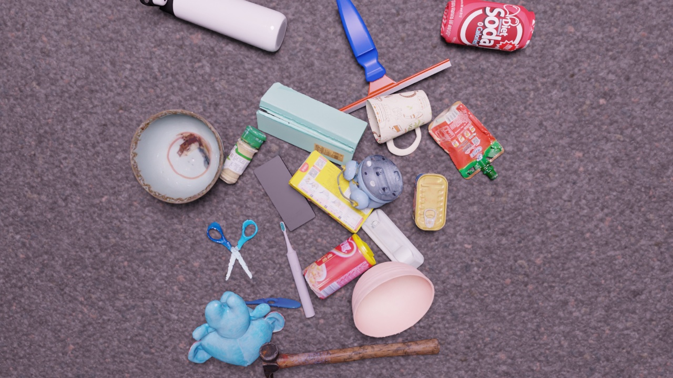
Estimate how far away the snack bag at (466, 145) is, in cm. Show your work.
Opposite edges: (441, 112), (495, 178)
Real size across the view ~ 15.3 cm
Apparent size = sqrt((495 - 441)**2 + (178 - 112)**2) = 85 px
Focal length ~ 480 px
Distance from the camera = focal length * real size / apparent size = 480 * 15.3 / 85 = 86.4 cm
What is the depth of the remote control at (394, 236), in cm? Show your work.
Opposite edges: (369, 215), (416, 268)
Real size across the view ~ 13.1 cm
Apparent size = sqrt((416 - 369)**2 + (268 - 215)**2) = 71 px
Distance from the camera = focal length * real size / apparent size = 480 * 13.1 / 71 = 88.6 cm
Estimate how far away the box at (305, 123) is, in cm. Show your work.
Opposite edges: (259, 102), (356, 146)
Real size across the view ~ 19.2 cm
Apparent size = sqrt((356 - 259)**2 + (146 - 102)**2) = 107 px
Distance from the camera = focal length * real size / apparent size = 480 * 19.2 / 107 = 86.1 cm
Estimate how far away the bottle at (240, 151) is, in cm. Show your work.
Opposite edges: (258, 129), (224, 181)
Real size across the view ~ 11.4 cm
Apparent size = sqrt((258 - 224)**2 + (181 - 129)**2) = 62 px
Distance from the camera = focal length * real size / apparent size = 480 * 11.4 / 62 = 88.3 cm
